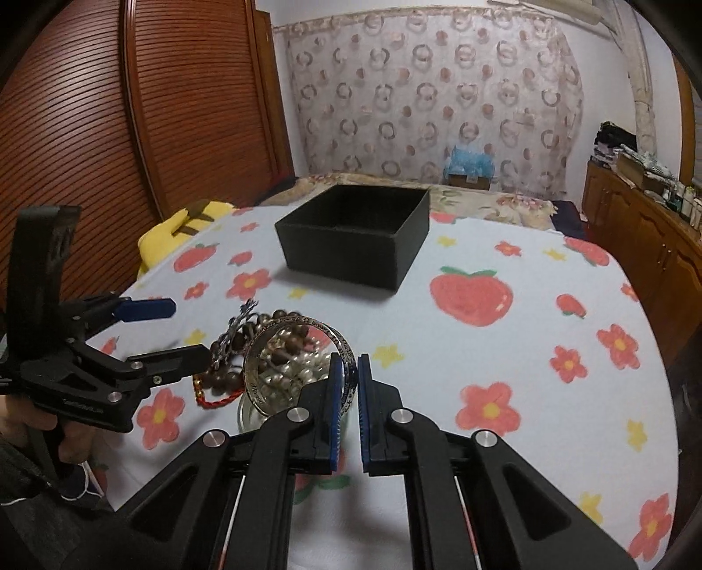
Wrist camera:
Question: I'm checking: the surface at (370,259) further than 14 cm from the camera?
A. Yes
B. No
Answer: A

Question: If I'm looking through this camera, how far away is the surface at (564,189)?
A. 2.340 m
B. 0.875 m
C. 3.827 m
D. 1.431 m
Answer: D

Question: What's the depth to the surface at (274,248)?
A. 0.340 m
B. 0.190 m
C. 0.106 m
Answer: A

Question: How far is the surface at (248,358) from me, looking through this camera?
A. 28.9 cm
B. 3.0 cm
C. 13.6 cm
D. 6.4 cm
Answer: C

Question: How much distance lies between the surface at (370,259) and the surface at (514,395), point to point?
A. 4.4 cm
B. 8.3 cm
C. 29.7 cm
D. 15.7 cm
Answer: D

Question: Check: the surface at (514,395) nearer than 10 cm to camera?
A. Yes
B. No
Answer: B

